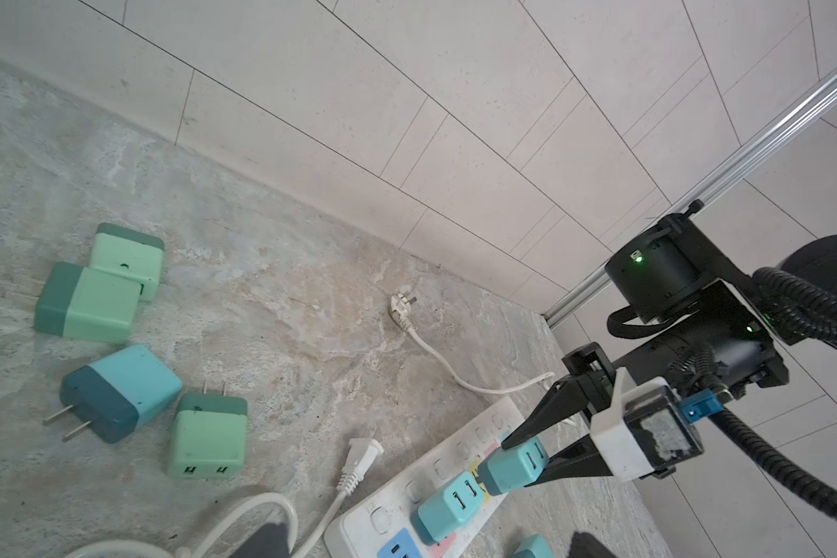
[request] What is the separation between the fingertips and the white power strip at (372, 527) (millimeters)? Return JSON.
[reply] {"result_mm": 186}
[request] What is the separation between the fingertips and the seated teal plug at (508, 469) (millimeters)? Return JSON.
[reply] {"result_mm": 218}
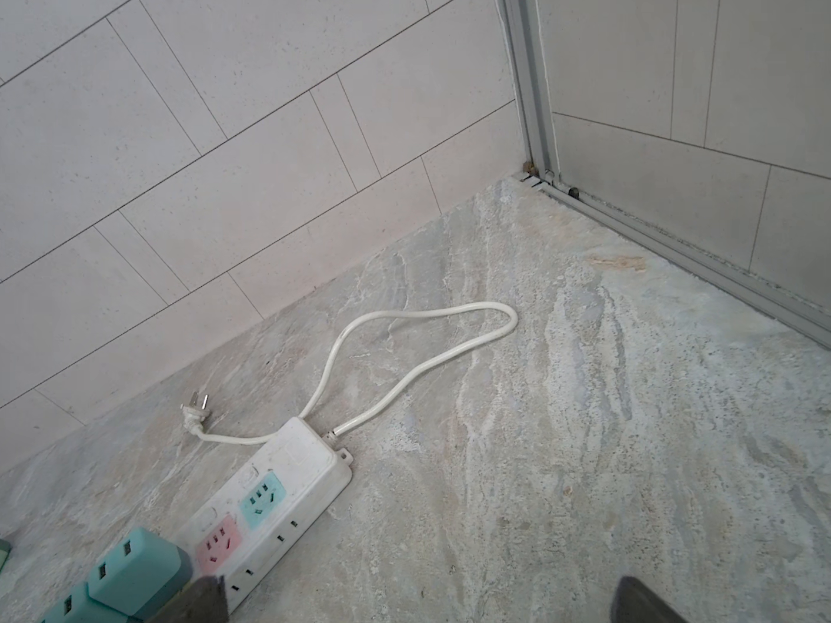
[request] What is the separation between the fingertips and the teal plug at (144, 569) (millimeters)? Return JSON.
[reply] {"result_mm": 261}
[request] What is the separation between the fingertips and the power strip at (273, 498) (millimeters)? Return JSON.
[reply] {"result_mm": 245}
